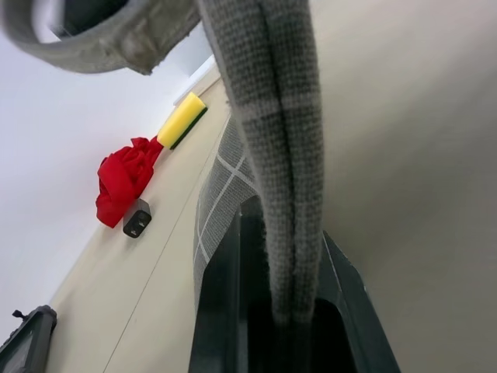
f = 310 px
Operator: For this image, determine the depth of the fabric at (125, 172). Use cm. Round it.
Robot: 52 cm
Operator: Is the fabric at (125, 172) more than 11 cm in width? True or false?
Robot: false
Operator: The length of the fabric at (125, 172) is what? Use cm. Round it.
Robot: 17 cm
